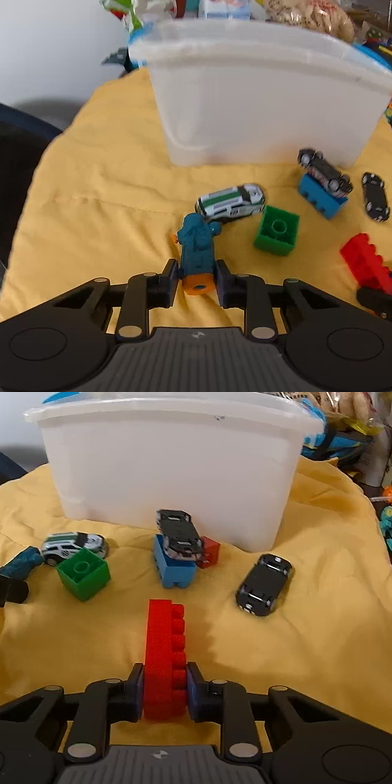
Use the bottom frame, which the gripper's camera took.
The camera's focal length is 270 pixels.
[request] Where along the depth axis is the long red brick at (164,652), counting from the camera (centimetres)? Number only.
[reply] 13.5
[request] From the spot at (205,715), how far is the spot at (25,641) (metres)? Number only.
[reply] 0.151
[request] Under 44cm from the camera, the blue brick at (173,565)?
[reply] Yes.
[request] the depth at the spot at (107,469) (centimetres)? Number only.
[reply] 23.7
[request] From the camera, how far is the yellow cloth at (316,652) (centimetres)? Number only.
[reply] 17.8
